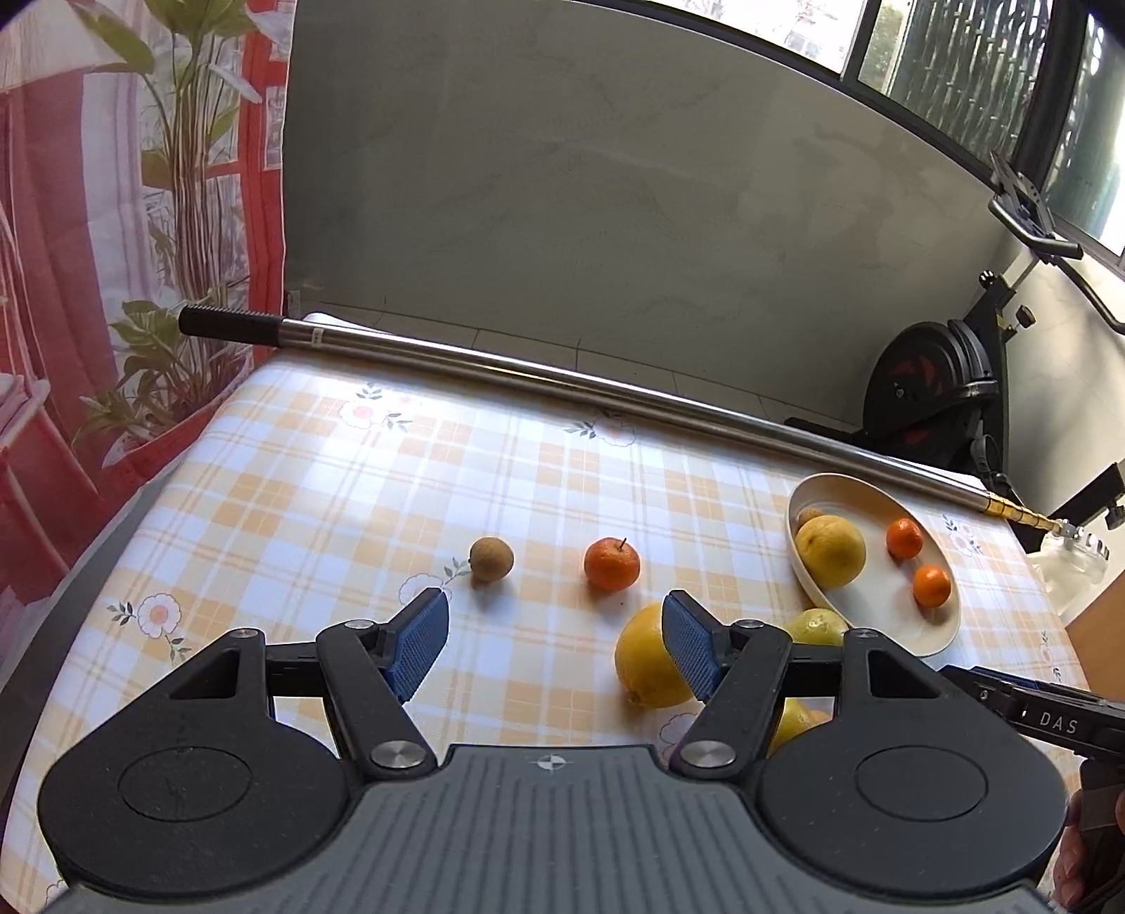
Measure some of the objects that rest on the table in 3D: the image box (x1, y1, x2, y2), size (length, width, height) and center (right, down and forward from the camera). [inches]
- brown round fruit: [469, 536, 514, 583], [0.9, 0.8, 0.9], [-1.7, 2.5, 12.2] in
- brown round fruit: [584, 537, 641, 593], [1.2, 1.1, 1.1], [1.1, 2.8, 12.7] in

